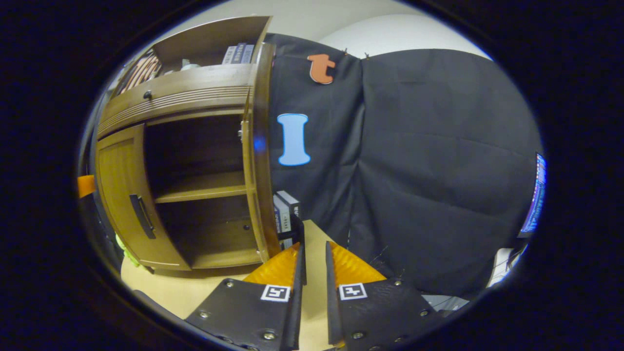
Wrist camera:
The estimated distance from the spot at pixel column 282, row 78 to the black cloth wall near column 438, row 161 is 0.98 metres.
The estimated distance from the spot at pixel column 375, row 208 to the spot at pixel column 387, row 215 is 0.10 metres.
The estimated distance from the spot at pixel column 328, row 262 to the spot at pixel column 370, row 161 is 0.92 metres.
